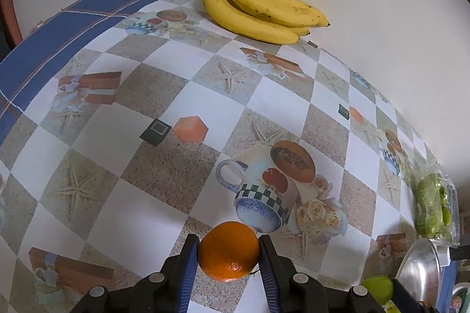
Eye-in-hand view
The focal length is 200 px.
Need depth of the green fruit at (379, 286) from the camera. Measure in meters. 0.14
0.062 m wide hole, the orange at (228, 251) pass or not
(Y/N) Y.
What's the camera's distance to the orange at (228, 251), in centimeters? 10
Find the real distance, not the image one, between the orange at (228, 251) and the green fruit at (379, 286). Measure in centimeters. 16
